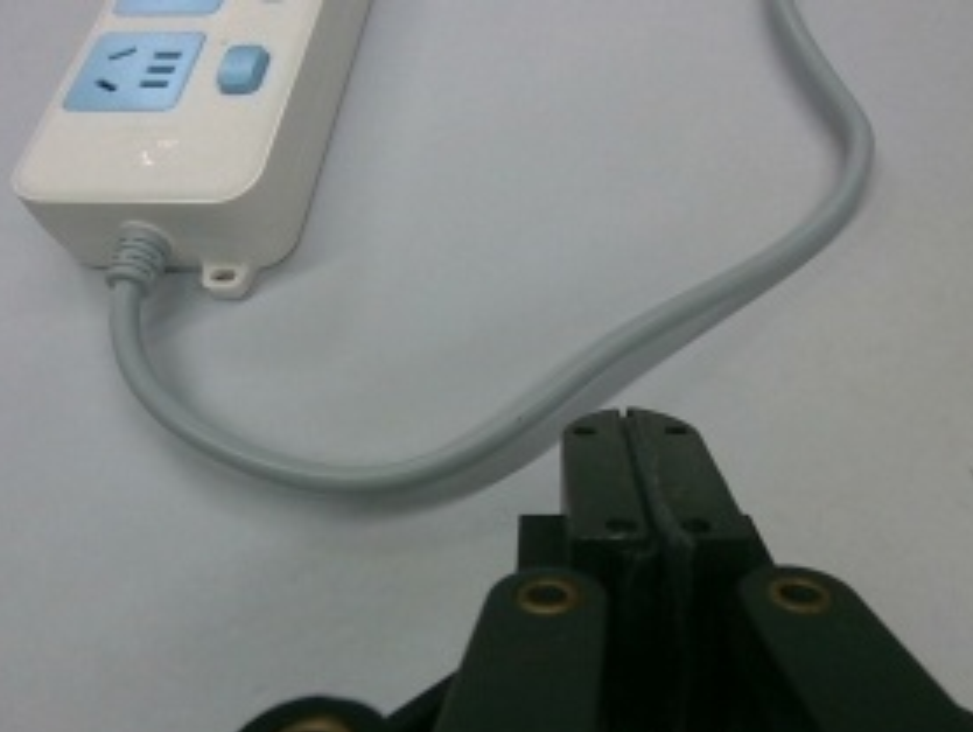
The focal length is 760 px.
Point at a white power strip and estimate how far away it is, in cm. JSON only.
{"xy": [183, 131], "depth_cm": 20.7}
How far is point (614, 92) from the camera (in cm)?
25.0
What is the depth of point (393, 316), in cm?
21.1
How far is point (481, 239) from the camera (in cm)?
22.2
